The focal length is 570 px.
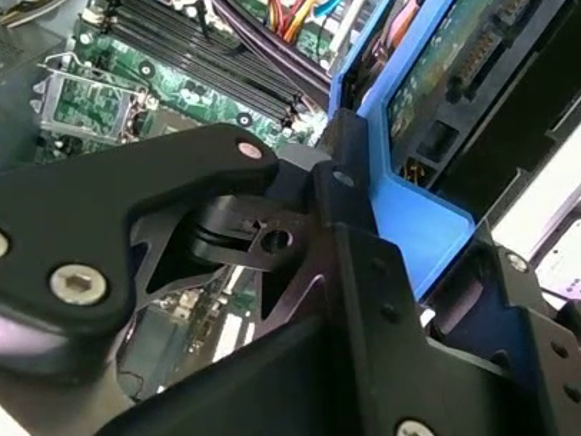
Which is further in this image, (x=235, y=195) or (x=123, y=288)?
(x=235, y=195)

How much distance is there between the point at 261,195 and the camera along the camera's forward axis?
0.11 metres

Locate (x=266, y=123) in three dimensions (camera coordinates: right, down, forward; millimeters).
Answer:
(-16, -68, 411)

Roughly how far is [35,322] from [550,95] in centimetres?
10.7

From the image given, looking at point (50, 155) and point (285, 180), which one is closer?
point (285, 180)

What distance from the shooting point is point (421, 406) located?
6.9cm

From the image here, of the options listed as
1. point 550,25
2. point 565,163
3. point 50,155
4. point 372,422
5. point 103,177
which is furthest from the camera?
point 50,155

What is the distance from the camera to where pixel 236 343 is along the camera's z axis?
0.47 metres

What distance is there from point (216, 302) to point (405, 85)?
12.04 inches

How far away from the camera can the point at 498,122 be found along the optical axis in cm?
12.4

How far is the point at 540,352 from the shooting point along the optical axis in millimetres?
88

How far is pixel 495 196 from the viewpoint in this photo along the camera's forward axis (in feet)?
0.43

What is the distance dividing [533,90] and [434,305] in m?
0.05

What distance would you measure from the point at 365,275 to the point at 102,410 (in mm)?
40

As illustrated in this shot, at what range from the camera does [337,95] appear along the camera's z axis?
219 mm

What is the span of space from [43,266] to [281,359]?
31 millimetres

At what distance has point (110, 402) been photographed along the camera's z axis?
7.2cm

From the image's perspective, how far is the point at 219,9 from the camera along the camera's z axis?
12.33 inches

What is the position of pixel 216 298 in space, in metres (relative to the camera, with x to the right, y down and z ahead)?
(-0.053, 0.059, 0.430)

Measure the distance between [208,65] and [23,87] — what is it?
117 mm

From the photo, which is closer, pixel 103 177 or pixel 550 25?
pixel 103 177

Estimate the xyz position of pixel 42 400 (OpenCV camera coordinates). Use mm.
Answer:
(-28, 21, 69)

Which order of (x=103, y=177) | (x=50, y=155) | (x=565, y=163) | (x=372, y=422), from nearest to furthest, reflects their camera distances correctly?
(x=372, y=422) < (x=103, y=177) < (x=565, y=163) < (x=50, y=155)
